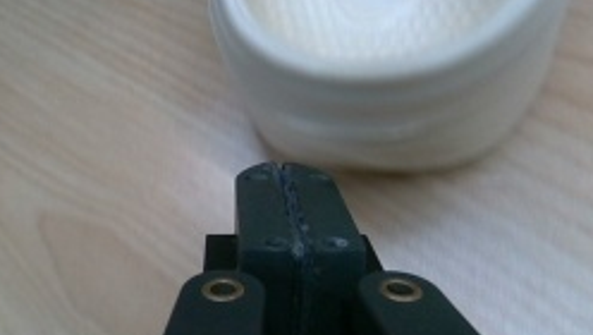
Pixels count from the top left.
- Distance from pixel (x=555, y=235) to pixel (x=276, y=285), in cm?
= 9
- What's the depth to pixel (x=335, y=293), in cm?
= 8
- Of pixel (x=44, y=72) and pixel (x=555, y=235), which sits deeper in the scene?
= pixel (x=44, y=72)
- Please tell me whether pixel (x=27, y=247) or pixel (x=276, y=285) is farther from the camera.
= pixel (x=27, y=247)
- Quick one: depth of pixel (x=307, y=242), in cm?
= 8
